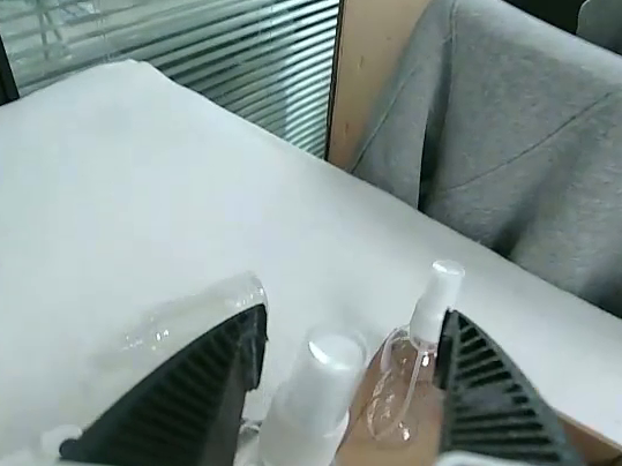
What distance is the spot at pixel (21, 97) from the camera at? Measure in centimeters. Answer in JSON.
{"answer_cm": 68.1}
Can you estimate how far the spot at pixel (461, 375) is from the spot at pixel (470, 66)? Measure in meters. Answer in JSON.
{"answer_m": 0.423}
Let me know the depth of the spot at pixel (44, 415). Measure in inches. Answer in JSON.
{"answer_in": 14.2}
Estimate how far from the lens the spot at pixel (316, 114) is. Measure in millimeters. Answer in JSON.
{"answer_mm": 1297}
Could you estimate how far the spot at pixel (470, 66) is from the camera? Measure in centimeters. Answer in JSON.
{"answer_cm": 46.8}
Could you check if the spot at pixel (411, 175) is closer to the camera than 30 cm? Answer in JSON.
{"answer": false}
